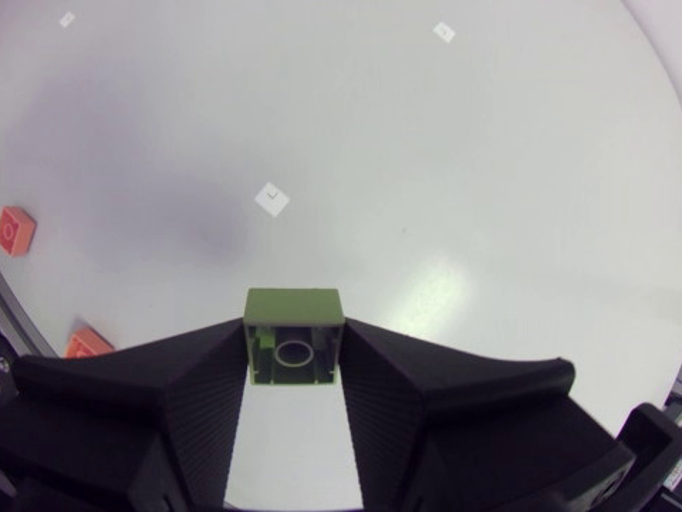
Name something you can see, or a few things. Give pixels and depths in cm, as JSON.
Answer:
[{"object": "green brick", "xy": [294, 334], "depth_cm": 9.5}]

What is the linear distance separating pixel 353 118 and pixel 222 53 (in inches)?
4.19

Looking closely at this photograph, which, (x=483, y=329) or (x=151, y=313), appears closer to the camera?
(x=151, y=313)

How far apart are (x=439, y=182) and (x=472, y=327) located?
110 mm

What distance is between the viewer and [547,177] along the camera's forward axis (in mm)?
229

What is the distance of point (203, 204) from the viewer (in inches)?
7.68

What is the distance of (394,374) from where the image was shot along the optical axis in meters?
0.056

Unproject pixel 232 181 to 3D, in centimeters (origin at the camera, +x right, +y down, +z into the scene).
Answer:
(-7.0, -4.8, 19.6)

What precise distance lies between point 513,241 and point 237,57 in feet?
0.806

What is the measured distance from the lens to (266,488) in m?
0.221

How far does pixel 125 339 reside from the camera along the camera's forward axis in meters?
0.195

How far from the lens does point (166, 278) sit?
19.6 centimetres

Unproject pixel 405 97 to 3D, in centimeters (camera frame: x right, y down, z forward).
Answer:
(4.9, -11.1, 20.7)

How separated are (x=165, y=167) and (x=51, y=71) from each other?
0.170 meters

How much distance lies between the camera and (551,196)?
23.1 cm

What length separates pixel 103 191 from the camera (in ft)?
0.601
